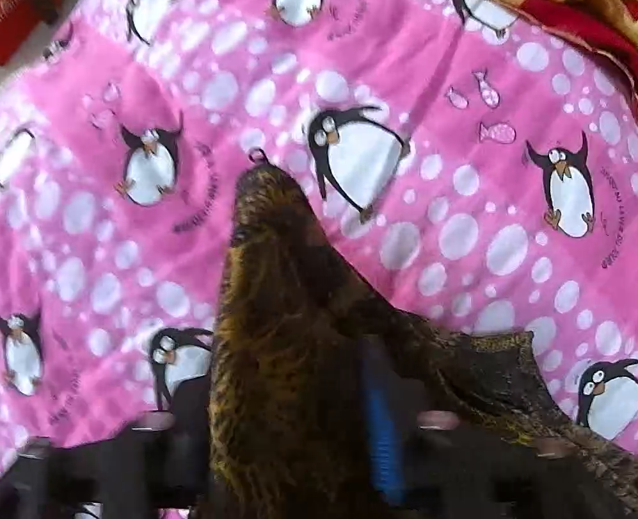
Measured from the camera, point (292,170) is 194 mm away.
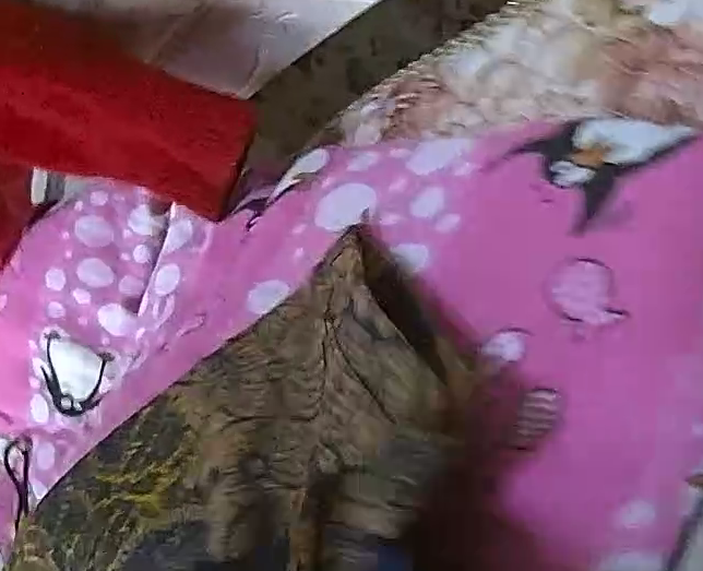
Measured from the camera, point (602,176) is 130 mm away.
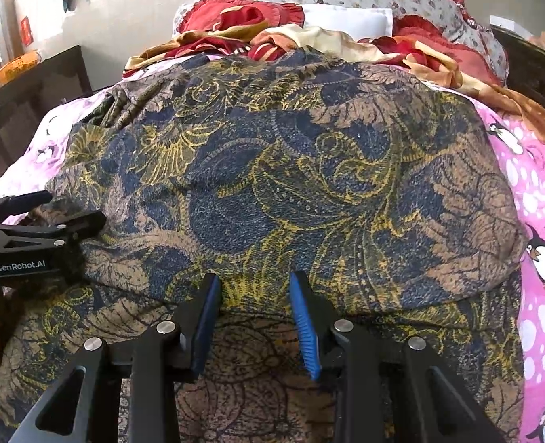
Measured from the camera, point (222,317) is 108 mm away.
